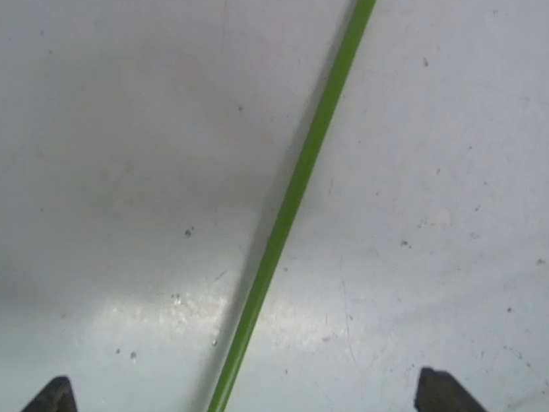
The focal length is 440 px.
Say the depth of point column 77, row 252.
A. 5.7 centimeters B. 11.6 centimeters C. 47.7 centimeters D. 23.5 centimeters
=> B
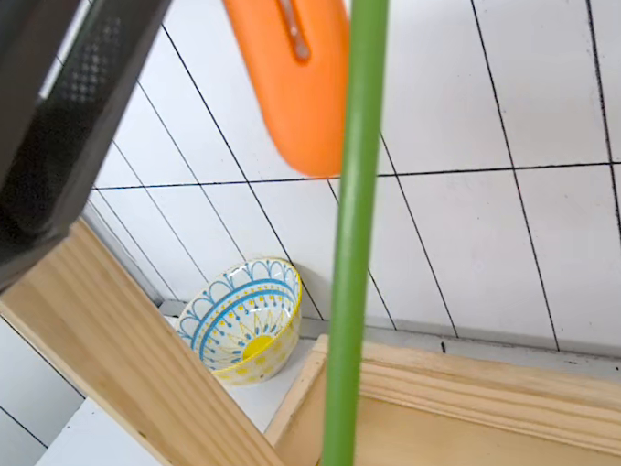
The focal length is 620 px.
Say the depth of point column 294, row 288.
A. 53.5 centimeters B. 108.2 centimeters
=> A
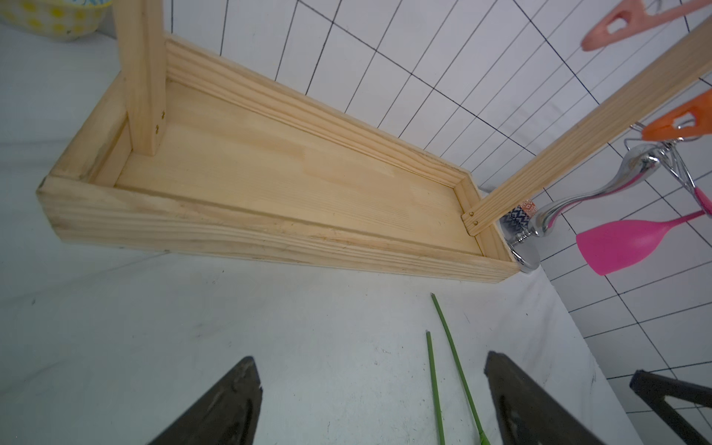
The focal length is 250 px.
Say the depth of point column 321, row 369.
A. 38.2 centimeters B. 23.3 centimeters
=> B
